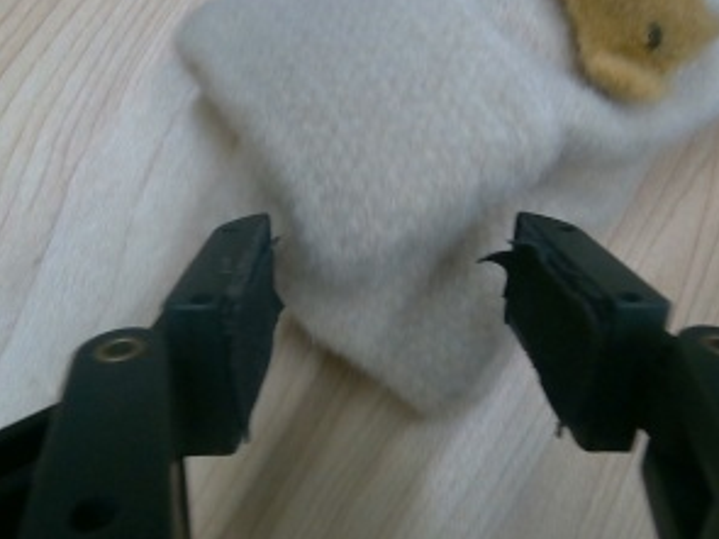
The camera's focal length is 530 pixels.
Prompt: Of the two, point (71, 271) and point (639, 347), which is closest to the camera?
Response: point (639, 347)

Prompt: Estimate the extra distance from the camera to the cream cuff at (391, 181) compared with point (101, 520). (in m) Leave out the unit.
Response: 0.051

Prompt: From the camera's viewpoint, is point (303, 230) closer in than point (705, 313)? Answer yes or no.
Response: yes

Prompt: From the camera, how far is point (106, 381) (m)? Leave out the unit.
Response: 0.066

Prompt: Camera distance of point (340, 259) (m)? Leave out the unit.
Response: 0.100

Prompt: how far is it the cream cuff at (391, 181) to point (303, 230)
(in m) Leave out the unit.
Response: 0.019

